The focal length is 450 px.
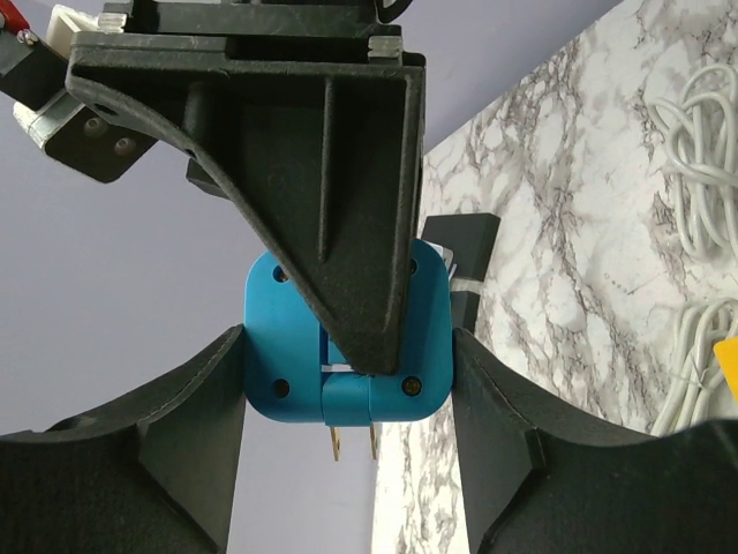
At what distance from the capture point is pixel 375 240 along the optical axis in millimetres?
120

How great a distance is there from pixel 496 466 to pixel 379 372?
1.61 inches

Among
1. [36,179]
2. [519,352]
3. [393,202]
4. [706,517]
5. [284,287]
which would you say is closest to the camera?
[706,517]

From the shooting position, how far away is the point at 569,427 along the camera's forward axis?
2.77 inches

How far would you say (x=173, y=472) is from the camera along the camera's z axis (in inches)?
3.25

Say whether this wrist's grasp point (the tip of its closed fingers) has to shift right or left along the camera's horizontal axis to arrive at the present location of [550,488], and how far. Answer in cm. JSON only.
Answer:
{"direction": "right", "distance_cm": 3.1}

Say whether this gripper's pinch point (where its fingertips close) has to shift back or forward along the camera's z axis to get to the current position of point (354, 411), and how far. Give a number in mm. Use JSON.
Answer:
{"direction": "back", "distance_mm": 19}

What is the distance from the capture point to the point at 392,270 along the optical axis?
0.12 metres

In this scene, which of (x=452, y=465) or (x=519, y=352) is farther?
(x=452, y=465)

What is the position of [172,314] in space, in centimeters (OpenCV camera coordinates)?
(-29.4, 4.7, 65.9)

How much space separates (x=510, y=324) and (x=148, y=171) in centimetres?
58.8

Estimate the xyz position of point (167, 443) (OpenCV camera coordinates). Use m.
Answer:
(-0.037, 0.029, 0.080)

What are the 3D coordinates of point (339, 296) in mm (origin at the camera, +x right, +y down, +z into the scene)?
(-9, 4, 120)

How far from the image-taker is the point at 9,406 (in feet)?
1.75

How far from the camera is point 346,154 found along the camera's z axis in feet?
0.40

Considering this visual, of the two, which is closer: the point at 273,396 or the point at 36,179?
the point at 273,396

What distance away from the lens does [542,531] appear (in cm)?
6.8

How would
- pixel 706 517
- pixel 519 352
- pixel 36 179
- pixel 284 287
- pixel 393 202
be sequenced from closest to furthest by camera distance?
pixel 706 517
pixel 393 202
pixel 284 287
pixel 519 352
pixel 36 179

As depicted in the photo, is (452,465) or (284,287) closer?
(284,287)

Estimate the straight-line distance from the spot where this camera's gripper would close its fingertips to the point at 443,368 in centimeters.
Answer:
3.3

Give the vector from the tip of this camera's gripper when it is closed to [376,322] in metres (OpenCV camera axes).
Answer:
(0.008, -0.008, -0.032)

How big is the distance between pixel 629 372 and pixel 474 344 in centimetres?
40.5

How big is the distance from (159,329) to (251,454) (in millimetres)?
227

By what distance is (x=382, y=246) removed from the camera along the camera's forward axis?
0.12 meters

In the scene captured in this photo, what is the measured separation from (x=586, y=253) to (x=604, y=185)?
0.09 m

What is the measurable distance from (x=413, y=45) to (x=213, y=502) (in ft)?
2.46

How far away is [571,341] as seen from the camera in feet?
1.70
